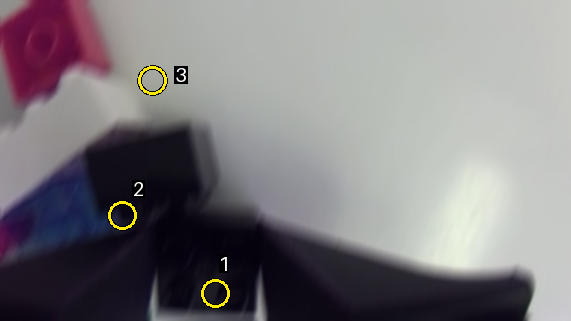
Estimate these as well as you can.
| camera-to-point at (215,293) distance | 112 mm. |
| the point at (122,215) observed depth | 104 mm. |
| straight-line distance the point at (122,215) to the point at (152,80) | 49 mm. |
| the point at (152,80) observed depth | 125 mm. |
